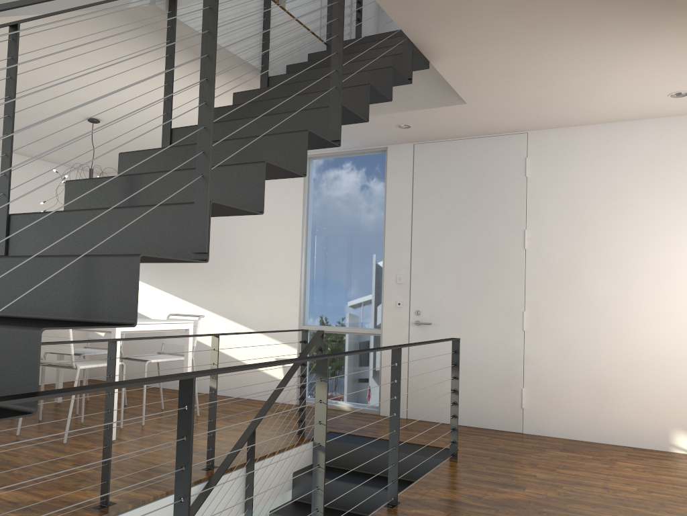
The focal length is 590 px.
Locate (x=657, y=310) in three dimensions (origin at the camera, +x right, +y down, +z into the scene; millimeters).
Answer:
(2076, 245, 3928)

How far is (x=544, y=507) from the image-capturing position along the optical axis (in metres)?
2.69

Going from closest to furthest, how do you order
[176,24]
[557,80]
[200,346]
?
[176,24], [557,80], [200,346]

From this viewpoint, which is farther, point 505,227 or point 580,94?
point 505,227

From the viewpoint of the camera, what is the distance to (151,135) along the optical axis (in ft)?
15.8

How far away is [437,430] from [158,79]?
299cm

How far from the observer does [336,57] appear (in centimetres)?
231

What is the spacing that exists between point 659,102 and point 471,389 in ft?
7.55

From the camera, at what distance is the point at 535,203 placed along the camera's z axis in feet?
14.2

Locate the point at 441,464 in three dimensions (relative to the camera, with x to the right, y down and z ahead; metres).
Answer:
(0.55, 1.08, 3.37)

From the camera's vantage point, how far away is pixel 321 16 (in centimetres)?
413

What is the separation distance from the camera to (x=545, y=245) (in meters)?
4.28

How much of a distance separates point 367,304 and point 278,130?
2728 millimetres

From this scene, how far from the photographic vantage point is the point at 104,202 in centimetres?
216

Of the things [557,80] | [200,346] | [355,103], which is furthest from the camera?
[200,346]

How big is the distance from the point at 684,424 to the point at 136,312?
3.72 meters

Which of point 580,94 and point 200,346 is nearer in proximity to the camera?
point 580,94

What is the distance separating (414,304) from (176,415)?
6.65 ft

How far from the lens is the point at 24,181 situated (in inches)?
224

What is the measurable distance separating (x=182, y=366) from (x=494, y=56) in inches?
161

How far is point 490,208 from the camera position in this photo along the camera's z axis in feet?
14.7

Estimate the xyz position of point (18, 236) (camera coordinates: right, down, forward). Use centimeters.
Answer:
(-108, -12, 198)

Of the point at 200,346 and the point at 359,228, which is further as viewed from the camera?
the point at 200,346
